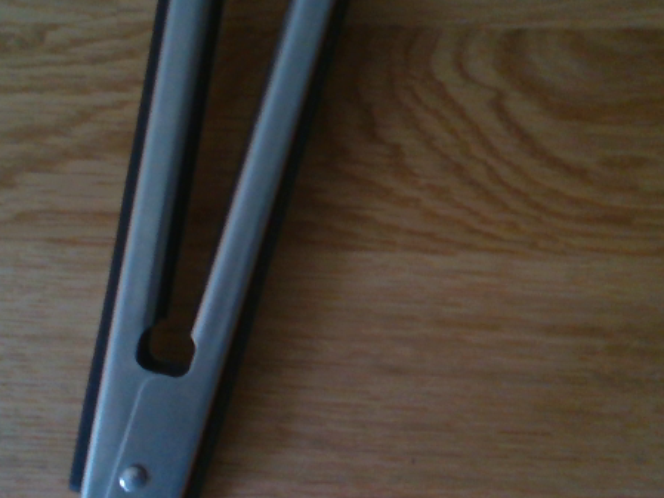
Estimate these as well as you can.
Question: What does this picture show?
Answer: It shows part of a metal, tongs-like tool with two long arms and dark edges, on a wood-grain surface.

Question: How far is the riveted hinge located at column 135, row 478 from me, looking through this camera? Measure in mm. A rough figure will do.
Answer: about 186 mm

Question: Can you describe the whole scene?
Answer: A silvery metal tool resembling tongs runs from the top of the view down to the lower left, its two arms meeting at a joined end with a rounded opening and a rivet. Behind it is a brown wood-grain surface, which is otherwise bare on the right. The image is rather dim and a little blurry.

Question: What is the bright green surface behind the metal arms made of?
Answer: It's brown, not green, and looks like wood.

